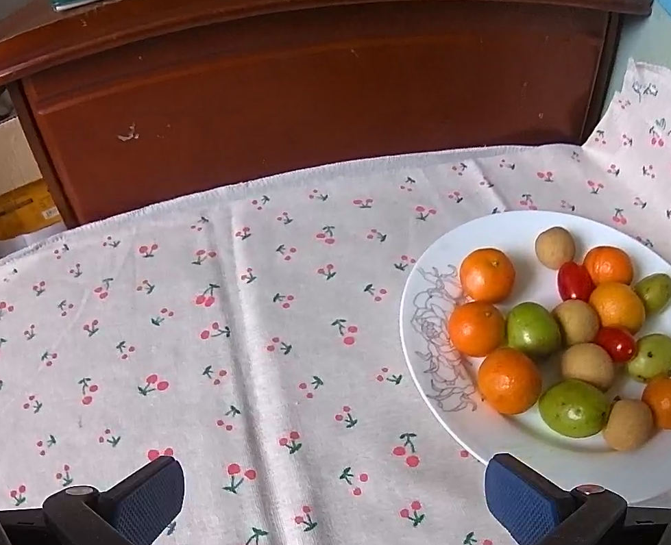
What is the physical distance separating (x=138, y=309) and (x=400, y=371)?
0.541 feet

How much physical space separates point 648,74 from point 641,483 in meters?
0.30

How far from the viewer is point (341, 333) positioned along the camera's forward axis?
283 mm

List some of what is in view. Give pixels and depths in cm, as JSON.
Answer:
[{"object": "brown wooden cabinet", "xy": [307, 70], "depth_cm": 32.2}]

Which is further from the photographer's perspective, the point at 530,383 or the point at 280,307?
the point at 280,307

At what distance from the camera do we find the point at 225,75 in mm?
310

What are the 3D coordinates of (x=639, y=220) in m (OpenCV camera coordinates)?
(0.236, -0.048, 0.348)

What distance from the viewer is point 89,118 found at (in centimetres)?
30.2

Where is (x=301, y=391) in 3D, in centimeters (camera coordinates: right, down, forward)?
(-1.8, 6.1, 25.8)

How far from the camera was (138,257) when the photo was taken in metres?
0.34

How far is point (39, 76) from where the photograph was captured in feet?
0.89

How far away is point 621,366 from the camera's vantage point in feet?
0.81

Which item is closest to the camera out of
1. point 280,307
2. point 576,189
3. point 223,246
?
point 280,307

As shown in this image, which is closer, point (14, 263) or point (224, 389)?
point (224, 389)

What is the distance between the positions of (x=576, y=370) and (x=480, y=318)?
5.7 cm

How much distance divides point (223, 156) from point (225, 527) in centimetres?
24.9

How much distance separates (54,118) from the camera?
0.962 ft

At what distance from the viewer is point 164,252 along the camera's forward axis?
335 mm
